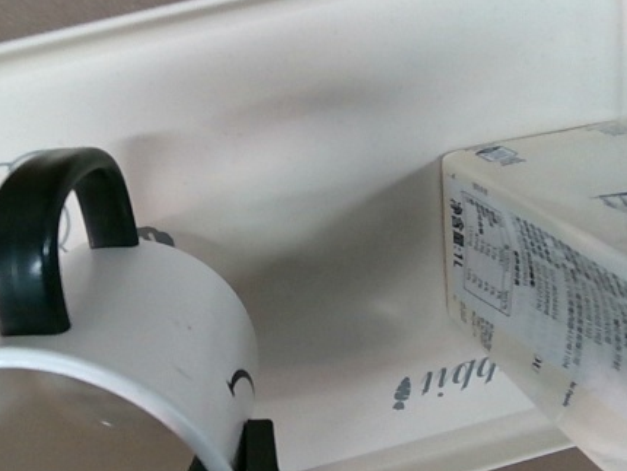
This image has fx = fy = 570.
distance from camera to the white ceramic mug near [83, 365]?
Approximately 11.5 centimeters.
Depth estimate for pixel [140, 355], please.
12.6 centimeters or so.
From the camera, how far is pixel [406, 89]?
Its depth is about 20.6 centimeters.
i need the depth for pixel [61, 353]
Pixel [61, 353] sits about 11.6 centimeters away.
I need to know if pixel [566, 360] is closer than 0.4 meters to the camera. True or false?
True
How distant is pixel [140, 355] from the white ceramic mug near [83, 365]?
I'd say 1.4 centimeters.
